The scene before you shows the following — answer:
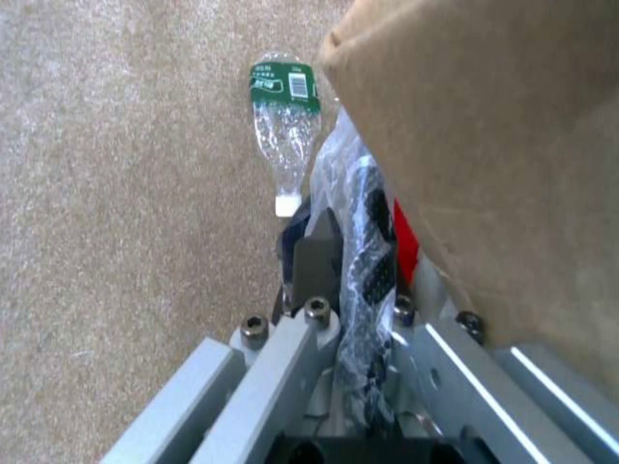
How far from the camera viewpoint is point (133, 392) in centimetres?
31.4

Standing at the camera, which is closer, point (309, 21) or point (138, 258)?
point (138, 258)

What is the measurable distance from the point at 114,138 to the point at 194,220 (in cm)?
11.1

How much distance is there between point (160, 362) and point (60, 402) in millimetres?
89

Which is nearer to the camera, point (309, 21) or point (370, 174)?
point (370, 174)

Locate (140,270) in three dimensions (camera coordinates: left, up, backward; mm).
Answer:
(180, -30, -334)

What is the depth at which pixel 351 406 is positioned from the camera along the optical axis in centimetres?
9.9

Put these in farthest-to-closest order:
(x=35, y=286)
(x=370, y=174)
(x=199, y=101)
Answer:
(x=199, y=101)
(x=35, y=286)
(x=370, y=174)

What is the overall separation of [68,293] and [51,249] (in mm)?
38

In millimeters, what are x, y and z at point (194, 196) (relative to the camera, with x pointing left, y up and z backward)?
(133, 32, -365)

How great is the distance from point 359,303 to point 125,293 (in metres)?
0.305

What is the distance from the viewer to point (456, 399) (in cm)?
7.8

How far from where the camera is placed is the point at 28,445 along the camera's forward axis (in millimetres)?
280

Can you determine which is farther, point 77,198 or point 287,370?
point 77,198

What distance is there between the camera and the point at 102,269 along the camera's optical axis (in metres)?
0.323

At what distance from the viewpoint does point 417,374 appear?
94 mm

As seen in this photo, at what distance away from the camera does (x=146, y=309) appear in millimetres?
330

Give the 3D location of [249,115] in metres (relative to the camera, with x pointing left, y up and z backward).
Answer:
(0.076, 0.114, -0.403)

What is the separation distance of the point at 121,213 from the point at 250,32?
0.241 m

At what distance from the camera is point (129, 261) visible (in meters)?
0.332

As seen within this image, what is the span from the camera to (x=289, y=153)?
36.7 centimetres

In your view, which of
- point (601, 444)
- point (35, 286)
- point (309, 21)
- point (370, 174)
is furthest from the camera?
point (309, 21)

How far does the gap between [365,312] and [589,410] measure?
0.187 feet
